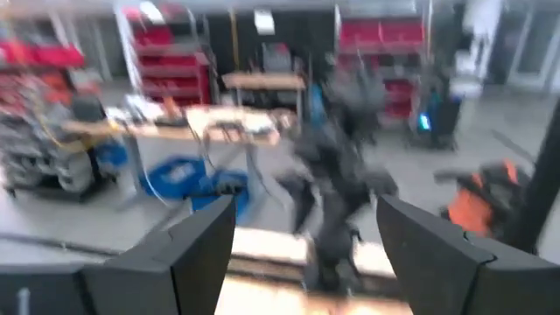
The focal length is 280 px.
Operator: Camera-to-spot at (394,203) range in cm? No need to be exact. Say it as you would aloud.
Robot: ten centimetres
Operator: From the camera, how far is the spot at (350,17) in cm? No need to be exact. Say it as you would aloud.
Robot: three hundred sixty-three centimetres
Operator: I'd like the distance from the camera to the spot at (547,32). Give it in cm. No need to be exact. Say it as you would aloud.
Robot: three hundred sixty-eight centimetres
Operator: What's the distance to the spot at (96,14) from the camera position in cm? No need to be exact. Say it as you would aloud.
Robot: three hundred ninety-five centimetres
